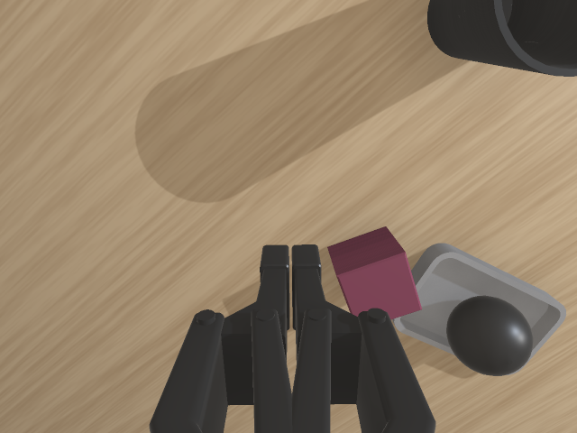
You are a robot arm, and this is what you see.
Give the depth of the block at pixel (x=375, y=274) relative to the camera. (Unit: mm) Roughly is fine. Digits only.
238
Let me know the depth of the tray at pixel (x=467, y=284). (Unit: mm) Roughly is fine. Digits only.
293
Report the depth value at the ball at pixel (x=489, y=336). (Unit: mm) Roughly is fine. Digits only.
251
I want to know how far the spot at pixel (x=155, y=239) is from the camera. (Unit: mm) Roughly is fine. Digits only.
274
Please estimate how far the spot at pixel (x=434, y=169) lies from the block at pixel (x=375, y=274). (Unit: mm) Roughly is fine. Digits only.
89
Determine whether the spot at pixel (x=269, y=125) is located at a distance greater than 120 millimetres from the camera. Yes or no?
yes
